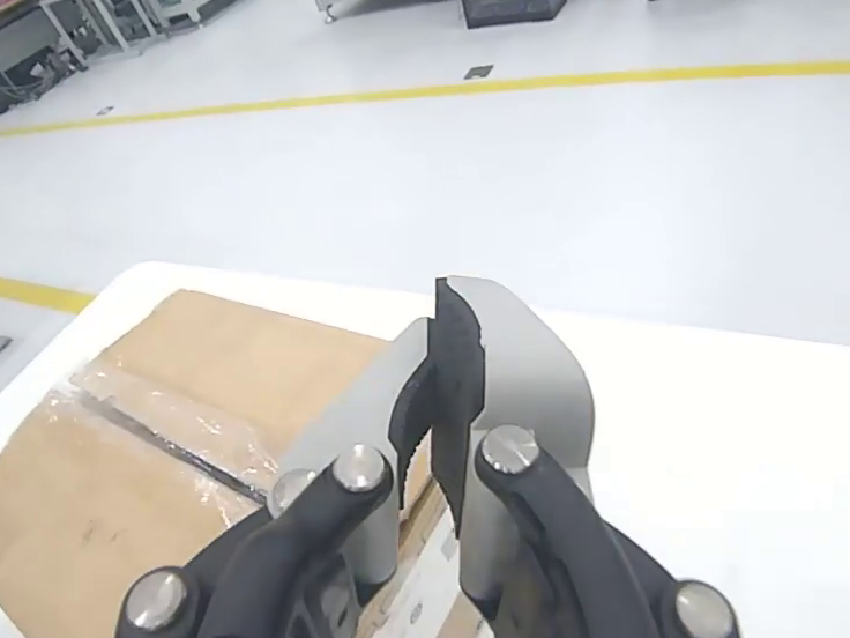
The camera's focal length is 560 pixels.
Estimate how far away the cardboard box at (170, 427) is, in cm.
34.1
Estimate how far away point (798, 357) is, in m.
0.450
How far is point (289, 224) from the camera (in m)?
2.007
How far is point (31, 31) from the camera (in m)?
4.281
